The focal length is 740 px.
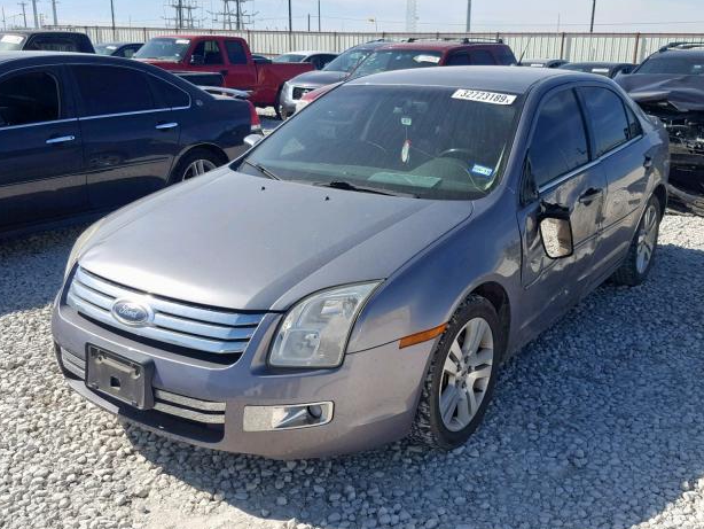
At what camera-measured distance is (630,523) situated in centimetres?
280

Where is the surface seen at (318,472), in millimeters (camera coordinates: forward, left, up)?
(3093, 141, -864)

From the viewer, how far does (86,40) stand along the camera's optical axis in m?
12.2

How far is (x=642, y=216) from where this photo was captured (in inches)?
206

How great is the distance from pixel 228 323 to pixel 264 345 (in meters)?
0.16

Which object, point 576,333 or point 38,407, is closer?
point 38,407

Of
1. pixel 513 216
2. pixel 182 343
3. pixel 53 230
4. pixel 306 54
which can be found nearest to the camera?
pixel 182 343

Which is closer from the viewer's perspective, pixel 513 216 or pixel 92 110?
pixel 513 216

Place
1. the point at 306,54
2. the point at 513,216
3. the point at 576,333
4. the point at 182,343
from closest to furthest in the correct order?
the point at 182,343
the point at 513,216
the point at 576,333
the point at 306,54

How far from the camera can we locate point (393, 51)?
1162 cm

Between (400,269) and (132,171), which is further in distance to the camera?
(132,171)

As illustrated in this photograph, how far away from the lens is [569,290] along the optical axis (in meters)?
4.06

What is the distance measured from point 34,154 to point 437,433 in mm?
4131

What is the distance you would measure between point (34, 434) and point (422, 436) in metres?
1.74

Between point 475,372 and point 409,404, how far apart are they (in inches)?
20.5

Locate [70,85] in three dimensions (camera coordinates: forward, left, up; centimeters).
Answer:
(607, 229, 146)

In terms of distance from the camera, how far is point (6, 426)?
3.41 metres

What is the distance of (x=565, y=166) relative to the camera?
13.1ft

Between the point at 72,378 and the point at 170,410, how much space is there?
64 centimetres

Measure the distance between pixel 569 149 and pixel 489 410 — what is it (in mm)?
1521

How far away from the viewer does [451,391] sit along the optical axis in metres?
3.17

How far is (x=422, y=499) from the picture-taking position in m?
2.93

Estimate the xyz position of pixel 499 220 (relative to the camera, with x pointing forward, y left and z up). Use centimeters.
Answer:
(333, -66, 20)
